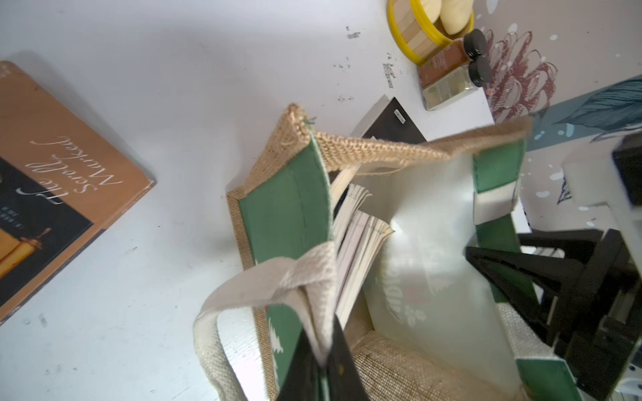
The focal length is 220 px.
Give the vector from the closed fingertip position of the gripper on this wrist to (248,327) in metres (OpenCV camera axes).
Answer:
(-0.089, 0.104, 0.186)

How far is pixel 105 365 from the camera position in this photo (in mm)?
226

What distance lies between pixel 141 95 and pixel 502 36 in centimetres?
75.8

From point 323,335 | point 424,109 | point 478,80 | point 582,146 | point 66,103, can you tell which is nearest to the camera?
point 323,335

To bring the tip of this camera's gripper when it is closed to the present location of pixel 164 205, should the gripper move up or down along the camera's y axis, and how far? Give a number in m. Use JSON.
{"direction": "up", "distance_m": 0.041}

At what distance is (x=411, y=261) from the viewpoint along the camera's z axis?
262mm

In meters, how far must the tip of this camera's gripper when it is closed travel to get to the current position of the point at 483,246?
0.189

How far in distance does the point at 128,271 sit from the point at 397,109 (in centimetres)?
44.1

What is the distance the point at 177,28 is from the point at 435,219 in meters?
0.377

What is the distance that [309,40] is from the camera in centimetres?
36.3

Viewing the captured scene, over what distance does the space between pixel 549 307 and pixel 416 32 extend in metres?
0.433

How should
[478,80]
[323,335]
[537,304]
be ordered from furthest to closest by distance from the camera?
[478,80]
[537,304]
[323,335]

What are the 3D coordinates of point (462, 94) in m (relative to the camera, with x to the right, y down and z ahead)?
(0.254, -0.170, 0.400)

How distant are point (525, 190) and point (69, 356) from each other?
0.915 metres

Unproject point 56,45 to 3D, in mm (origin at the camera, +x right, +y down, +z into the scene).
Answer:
(-278, -148, 237)

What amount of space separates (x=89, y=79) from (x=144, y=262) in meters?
0.197

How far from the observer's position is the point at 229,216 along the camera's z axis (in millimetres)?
288

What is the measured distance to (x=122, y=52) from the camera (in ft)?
0.851

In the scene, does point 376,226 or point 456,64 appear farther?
point 456,64

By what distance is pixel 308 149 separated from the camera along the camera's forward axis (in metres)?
0.089

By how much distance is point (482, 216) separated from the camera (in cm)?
20.1

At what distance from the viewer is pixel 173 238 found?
0.261 m

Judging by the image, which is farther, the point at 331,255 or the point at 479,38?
the point at 479,38

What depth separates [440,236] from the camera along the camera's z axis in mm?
232

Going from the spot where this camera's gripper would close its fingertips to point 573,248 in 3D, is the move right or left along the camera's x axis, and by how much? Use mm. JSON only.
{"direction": "right", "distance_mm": 194}

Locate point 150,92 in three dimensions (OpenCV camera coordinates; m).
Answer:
(-0.201, -0.115, 0.267)

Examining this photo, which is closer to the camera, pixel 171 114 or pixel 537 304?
pixel 537 304
